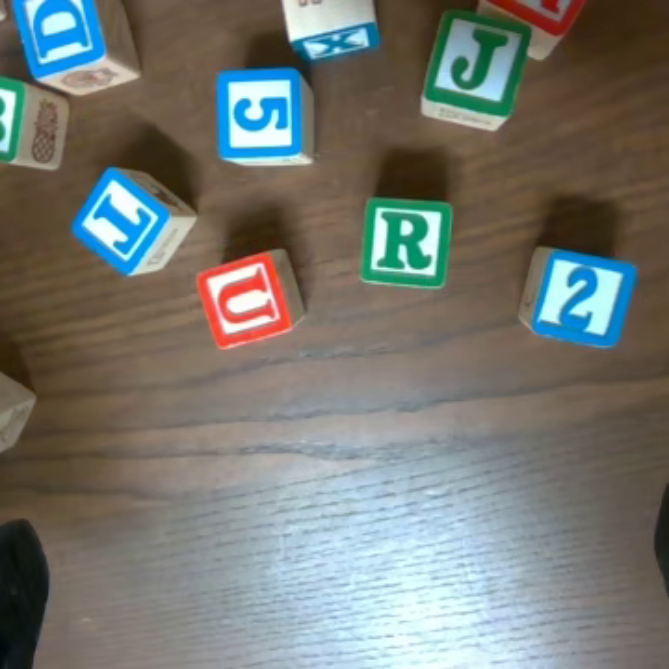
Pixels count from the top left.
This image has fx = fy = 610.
The cropped cube at (266, 95) is fixed in place; which horizontal direction should the green picture cube at (406, 223) be shifted to reach it?
left
Ignoring left and right, is the cropped cube at (266, 95) up or down from the green picture cube at (406, 223) in the picture?
up
